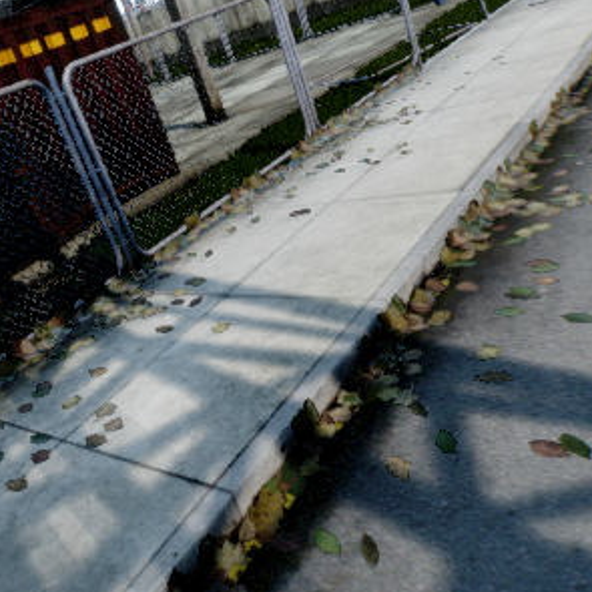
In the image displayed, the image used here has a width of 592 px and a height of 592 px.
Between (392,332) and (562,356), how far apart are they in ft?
3.46

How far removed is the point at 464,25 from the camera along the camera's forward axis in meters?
14.2

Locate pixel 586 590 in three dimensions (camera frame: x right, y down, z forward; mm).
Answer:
(1039, 1072, 2623)

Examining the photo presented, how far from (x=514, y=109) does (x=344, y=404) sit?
16.8 feet

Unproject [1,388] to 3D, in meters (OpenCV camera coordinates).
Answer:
(-2.46, 0.76, 5.08)

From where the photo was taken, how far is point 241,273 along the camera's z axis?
572 cm

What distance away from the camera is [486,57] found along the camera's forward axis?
35.2ft

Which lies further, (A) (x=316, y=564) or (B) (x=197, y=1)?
(B) (x=197, y=1)

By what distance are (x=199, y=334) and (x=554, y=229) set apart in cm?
283

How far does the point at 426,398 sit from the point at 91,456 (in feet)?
6.63

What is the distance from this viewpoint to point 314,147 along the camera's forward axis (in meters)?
8.66

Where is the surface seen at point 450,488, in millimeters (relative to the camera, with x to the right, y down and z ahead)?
(692, 889, 3212)

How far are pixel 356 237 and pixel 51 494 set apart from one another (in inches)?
128

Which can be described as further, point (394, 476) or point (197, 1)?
point (197, 1)

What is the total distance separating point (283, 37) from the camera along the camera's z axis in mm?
8325

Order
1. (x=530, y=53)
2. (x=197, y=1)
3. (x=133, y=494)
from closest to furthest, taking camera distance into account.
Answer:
1. (x=133, y=494)
2. (x=530, y=53)
3. (x=197, y=1)

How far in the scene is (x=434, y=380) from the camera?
3.97 meters

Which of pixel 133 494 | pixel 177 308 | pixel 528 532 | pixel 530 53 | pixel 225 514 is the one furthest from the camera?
pixel 530 53

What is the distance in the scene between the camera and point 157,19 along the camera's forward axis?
36.8m

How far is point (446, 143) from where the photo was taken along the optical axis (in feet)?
23.9

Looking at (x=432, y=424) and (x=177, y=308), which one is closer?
(x=432, y=424)

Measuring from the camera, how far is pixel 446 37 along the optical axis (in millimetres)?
13731

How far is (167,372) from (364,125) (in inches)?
219
